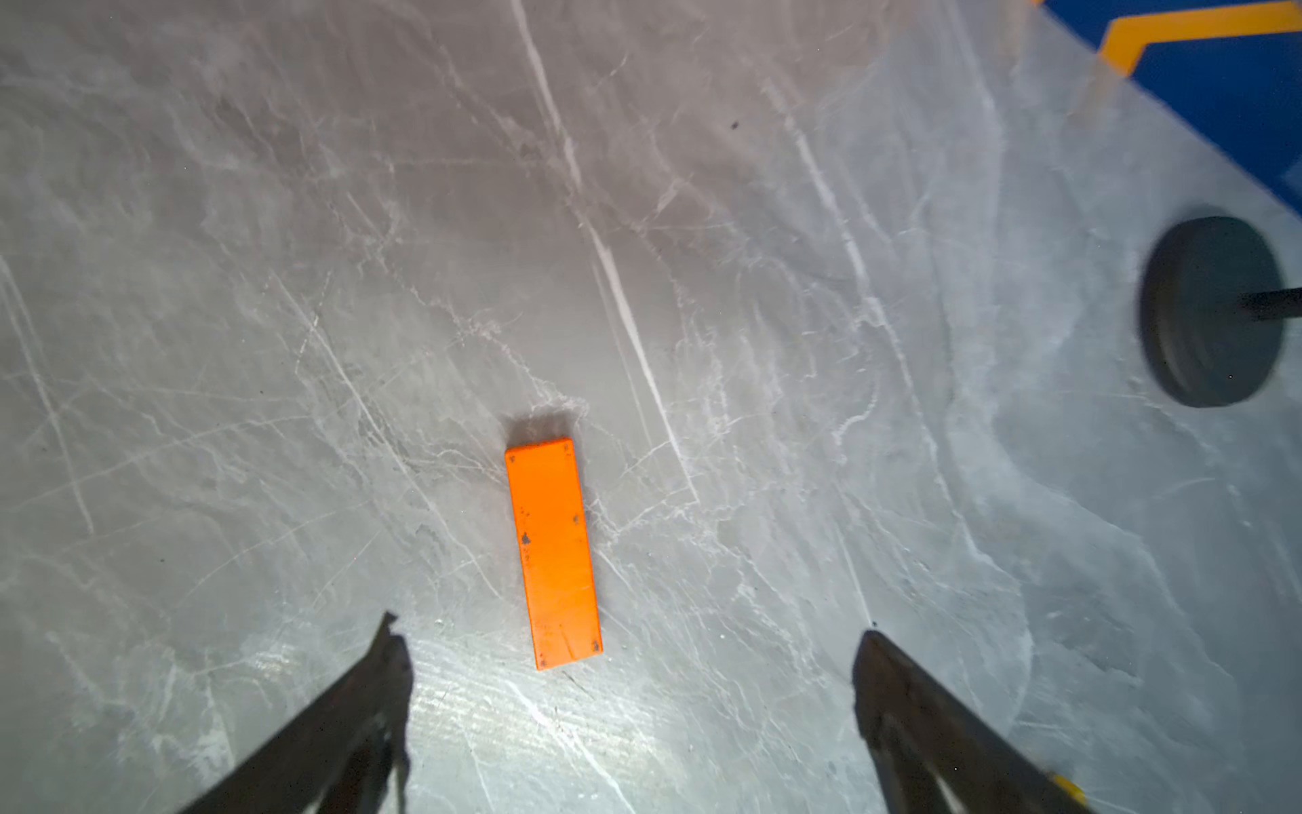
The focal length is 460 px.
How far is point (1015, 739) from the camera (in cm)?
27.4
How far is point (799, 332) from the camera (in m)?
0.237
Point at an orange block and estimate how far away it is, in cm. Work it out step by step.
Position in the image: (555, 554)
Edge pixels: (538, 443), (571, 662)
Size in the image = √((571 − 538)² + (662 − 443)²) = 221 px
Real size ≈ 9.0 cm
Distance from the camera = focal length × real size ÷ size in the image = 460 × 9.0 ÷ 221 = 18.7 cm
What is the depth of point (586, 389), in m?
0.212
